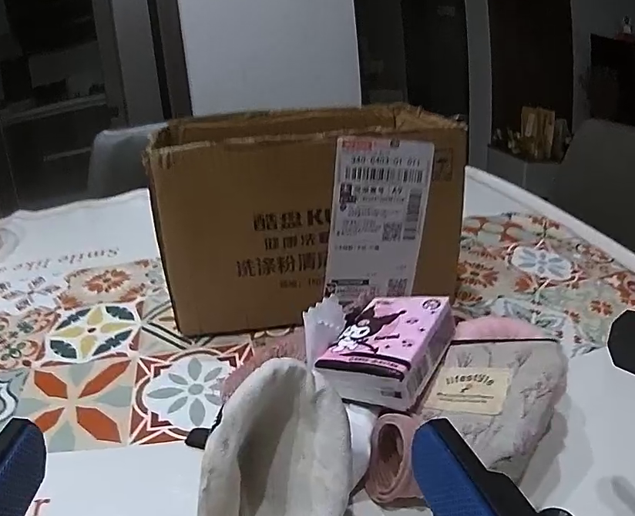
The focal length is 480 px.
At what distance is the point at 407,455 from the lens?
0.201 metres

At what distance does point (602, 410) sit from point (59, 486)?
1.144ft

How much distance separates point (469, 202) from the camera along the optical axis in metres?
0.638

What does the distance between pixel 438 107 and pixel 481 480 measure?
3478 millimetres

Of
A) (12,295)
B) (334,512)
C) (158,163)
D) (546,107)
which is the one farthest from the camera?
(546,107)

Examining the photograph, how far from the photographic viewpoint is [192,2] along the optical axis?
1.332 meters

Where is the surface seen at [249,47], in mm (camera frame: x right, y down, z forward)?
(-199, -694, 1438)

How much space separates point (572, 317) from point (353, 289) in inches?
7.86

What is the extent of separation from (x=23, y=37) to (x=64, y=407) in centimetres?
376.4

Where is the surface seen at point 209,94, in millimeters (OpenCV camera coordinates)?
(-336, -545, 1470)

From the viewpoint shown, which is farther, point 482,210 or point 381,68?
point 381,68

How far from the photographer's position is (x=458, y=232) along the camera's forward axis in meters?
0.364

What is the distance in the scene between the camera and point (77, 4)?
285.5 cm

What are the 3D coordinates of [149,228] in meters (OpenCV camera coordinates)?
(-0.217, -0.041, 0.591)

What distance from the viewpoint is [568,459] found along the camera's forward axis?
0.773ft

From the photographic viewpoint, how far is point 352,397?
237 mm

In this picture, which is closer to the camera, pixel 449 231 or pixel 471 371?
pixel 471 371

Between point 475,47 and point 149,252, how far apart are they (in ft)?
8.783

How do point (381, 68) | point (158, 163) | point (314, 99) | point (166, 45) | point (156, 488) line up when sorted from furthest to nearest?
point (381, 68)
point (314, 99)
point (166, 45)
point (158, 163)
point (156, 488)

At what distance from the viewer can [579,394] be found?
11.25 inches

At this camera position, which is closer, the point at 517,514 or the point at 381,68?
the point at 517,514

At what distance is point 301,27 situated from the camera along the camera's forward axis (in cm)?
145.2

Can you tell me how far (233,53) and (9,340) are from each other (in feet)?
4.304
